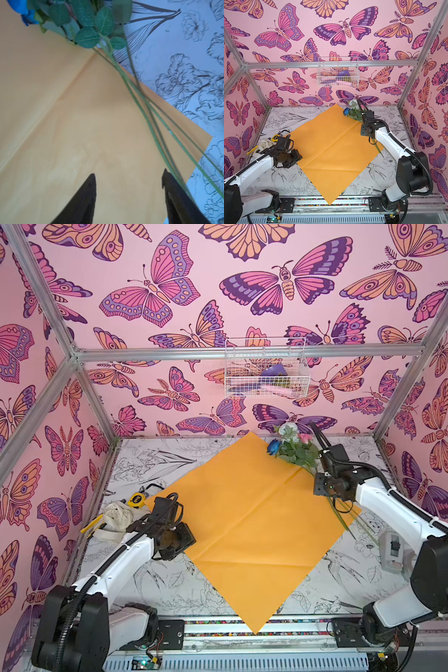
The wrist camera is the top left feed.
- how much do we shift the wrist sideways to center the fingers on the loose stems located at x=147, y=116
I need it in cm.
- Right by 3.6 cm
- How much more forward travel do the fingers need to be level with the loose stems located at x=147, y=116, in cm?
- ~14.4 cm
